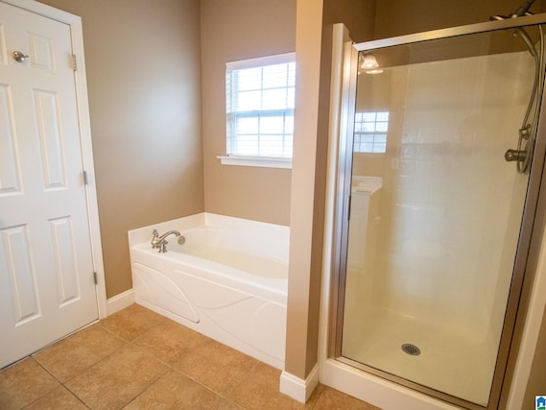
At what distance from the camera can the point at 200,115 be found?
2900 mm

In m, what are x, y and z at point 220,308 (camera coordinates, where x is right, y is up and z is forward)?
(-0.37, -0.72, 1.94)

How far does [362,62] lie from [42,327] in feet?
8.52

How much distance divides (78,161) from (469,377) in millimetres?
2811

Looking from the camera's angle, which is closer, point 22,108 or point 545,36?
point 545,36

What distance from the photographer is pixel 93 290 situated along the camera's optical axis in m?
2.15

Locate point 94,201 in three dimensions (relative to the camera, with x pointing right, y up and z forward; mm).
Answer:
(-1351, 29, 2089)

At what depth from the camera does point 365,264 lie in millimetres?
2070

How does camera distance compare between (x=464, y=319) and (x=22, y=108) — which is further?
(x=464, y=319)

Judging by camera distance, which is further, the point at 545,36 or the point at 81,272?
the point at 81,272

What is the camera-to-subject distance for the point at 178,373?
171 cm

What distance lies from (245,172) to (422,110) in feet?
5.21

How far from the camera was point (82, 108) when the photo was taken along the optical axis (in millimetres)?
1946

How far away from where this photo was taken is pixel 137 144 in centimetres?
236

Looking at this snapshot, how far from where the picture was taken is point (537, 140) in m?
1.15

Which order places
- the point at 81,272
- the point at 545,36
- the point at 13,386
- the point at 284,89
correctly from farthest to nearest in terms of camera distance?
the point at 284,89
the point at 81,272
the point at 13,386
the point at 545,36

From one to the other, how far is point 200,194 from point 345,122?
2.02m

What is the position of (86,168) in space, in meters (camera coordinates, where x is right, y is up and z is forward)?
(-1.36, 0.27, 2.02)

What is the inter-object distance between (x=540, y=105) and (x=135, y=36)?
260 cm

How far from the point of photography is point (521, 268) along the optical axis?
122cm

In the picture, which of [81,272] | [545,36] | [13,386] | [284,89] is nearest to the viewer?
[545,36]

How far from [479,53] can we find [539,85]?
73 centimetres

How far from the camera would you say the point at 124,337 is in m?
2.02
